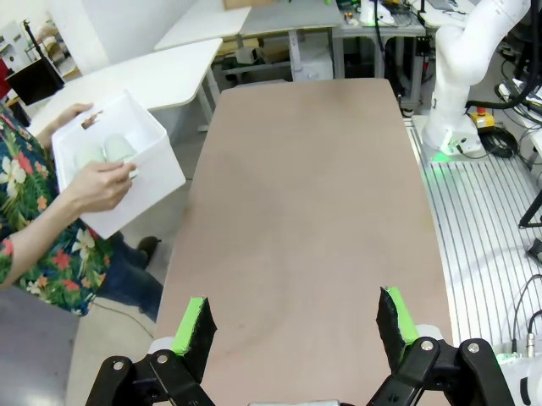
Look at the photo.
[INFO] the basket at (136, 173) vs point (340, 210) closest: basket at (136, 173)
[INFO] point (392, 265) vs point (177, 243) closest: point (392, 265)
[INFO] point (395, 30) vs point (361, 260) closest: point (361, 260)
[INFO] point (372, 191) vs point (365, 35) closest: point (372, 191)
